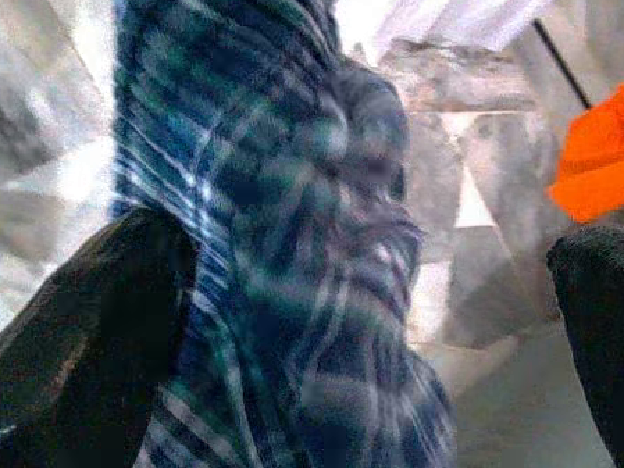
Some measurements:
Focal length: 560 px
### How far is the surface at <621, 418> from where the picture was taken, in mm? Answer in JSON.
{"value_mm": 81}

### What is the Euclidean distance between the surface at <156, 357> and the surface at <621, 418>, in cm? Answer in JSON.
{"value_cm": 6.8}

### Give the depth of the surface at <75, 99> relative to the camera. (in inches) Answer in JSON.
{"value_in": 32.8}

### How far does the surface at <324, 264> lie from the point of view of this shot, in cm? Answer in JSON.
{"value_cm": 8.8}

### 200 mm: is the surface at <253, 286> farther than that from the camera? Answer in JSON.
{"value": false}

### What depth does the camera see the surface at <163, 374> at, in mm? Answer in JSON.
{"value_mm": 86}

